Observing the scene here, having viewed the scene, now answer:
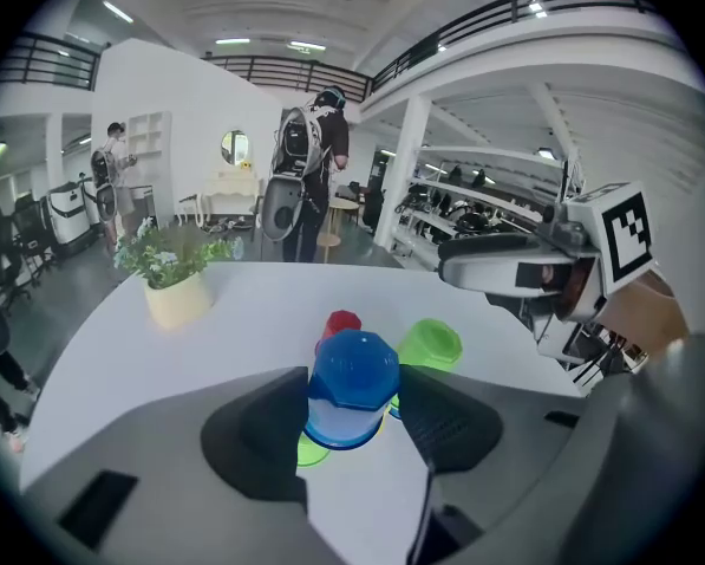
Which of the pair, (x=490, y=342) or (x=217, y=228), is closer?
(x=490, y=342)

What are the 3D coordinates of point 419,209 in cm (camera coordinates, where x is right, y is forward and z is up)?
(96.7, 237.9, 104.2)

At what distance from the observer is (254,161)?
2346mm

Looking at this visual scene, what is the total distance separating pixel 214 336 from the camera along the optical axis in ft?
0.83

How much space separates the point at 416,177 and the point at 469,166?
797 millimetres

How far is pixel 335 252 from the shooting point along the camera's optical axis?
2.45 metres

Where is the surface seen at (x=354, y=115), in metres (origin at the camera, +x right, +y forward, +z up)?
(0.062, 3.433, 4.106)

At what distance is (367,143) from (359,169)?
2.423 feet

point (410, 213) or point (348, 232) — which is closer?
point (410, 213)

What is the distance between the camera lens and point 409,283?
1.803ft

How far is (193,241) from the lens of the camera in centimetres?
24.3

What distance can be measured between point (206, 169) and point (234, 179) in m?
0.56

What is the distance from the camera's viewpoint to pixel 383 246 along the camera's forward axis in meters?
3.00

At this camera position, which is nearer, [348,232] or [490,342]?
[490,342]

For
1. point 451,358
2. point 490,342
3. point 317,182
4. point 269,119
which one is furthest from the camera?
point 269,119

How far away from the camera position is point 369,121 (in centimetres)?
347.0

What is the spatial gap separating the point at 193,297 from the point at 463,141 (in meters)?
4.89

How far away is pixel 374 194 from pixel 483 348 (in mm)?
3783

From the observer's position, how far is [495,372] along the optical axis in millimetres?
301

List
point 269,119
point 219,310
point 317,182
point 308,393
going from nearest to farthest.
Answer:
point 308,393 → point 219,310 → point 317,182 → point 269,119

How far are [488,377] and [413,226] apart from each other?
2.96m

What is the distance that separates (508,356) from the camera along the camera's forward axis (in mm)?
346

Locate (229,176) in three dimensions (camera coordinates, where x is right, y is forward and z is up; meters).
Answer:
(-1.911, 2.219, 1.639)
